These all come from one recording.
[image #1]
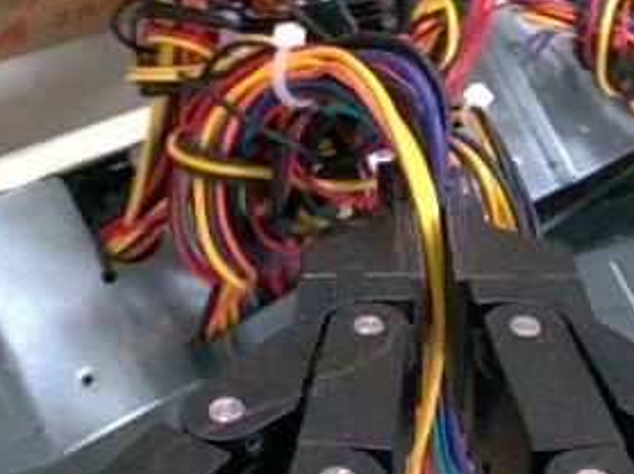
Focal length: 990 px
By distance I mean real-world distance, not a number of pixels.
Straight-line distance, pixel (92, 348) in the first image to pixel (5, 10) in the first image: 263 mm.
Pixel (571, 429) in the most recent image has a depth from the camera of 98 mm.
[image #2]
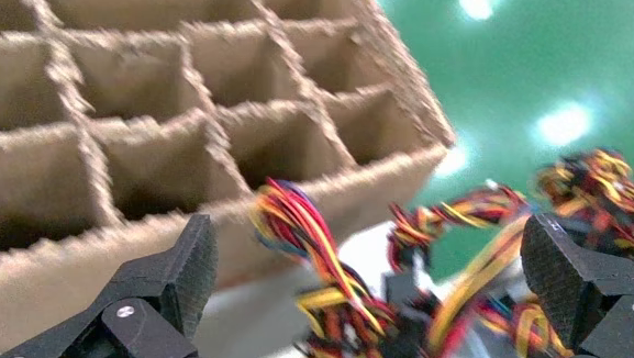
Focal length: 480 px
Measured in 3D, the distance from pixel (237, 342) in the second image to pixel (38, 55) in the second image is 331 mm.
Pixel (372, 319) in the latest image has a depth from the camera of 245 mm.
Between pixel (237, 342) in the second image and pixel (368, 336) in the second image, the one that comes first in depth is pixel (368, 336) in the second image.
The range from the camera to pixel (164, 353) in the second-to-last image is 253 mm.
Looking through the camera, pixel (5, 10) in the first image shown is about 456 mm away.
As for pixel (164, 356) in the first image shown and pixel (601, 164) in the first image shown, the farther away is pixel (601, 164) in the first image shown.
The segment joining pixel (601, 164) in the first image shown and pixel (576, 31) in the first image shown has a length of 53 mm.
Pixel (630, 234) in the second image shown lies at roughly 340 mm from the camera.
